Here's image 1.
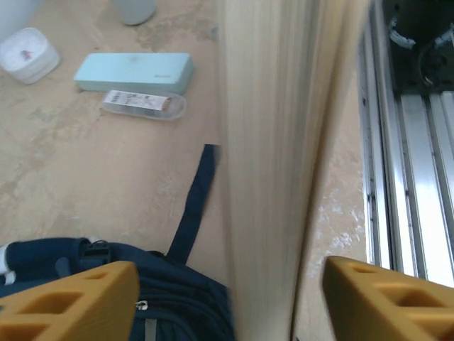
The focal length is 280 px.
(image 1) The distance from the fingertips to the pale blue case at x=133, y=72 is 404 mm.
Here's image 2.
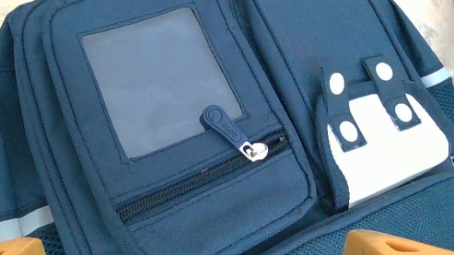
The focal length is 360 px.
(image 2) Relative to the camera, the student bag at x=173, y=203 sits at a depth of 184 mm.
